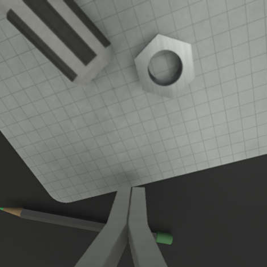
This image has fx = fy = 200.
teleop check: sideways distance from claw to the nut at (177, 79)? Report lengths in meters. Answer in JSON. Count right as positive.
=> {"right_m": 0.023}
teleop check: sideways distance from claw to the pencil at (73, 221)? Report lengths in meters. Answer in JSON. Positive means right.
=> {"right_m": -0.049}
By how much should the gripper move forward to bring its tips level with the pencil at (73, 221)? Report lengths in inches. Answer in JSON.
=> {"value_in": 0.7}
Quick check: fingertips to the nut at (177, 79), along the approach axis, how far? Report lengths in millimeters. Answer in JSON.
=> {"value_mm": 9}
